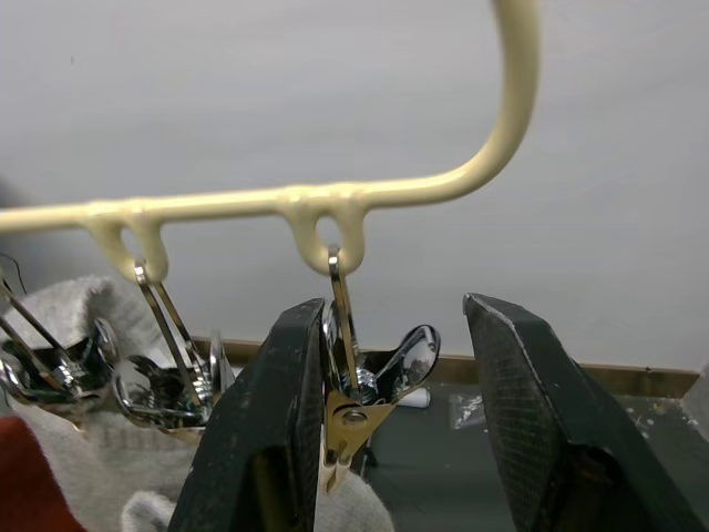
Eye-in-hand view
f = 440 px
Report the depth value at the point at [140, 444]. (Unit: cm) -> I'd estimate 14.4cm.
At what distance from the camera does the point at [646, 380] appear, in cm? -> Somewhere near 95.9cm.
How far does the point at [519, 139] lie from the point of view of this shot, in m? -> Roughly 0.096m from the viewpoint.
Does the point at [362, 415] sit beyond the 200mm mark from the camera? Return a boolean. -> false
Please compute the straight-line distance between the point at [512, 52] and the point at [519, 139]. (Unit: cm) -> Estimated: 1.9cm.
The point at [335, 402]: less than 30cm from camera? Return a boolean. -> true
